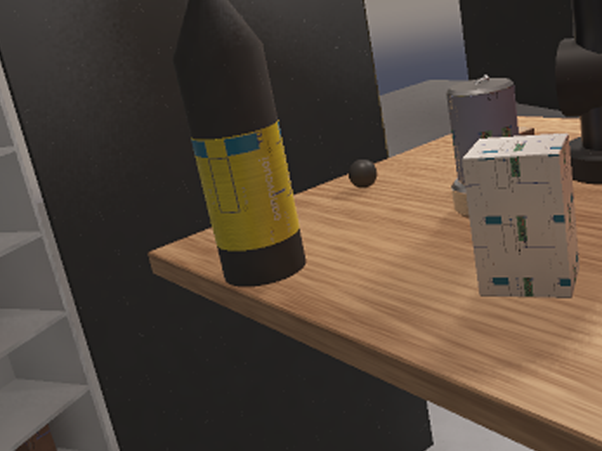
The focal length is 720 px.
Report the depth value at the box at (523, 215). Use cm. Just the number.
57.2
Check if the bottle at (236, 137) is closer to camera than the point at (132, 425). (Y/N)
Y.
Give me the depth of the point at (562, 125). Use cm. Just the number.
110.5
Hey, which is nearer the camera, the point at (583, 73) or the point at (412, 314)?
point at (412, 314)
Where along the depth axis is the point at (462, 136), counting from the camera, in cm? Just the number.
76.8
